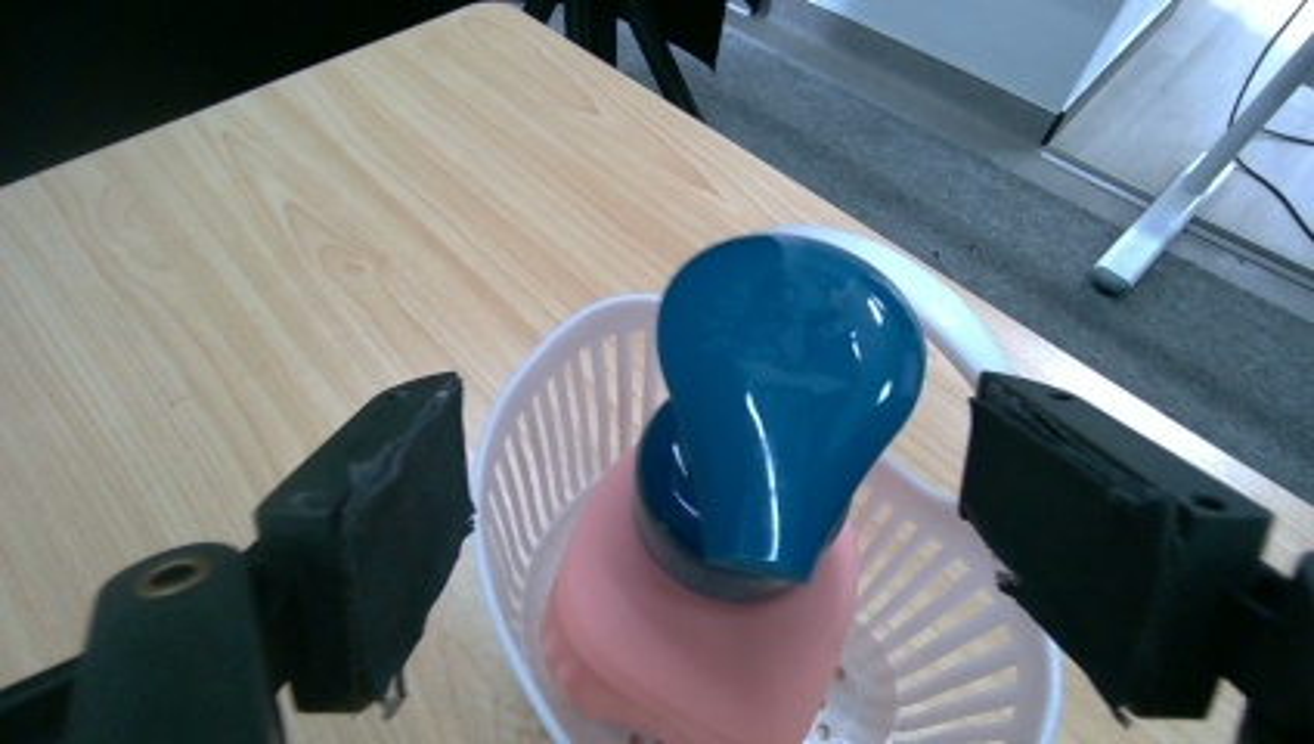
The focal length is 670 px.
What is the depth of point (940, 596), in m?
0.17
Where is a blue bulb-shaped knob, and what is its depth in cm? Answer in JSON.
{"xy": [791, 348], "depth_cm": 7.8}
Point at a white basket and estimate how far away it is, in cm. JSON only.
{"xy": [946, 674], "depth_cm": 17.2}
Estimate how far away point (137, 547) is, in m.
0.23
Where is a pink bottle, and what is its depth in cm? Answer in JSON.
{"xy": [705, 590], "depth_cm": 11.5}
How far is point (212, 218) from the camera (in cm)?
32.6
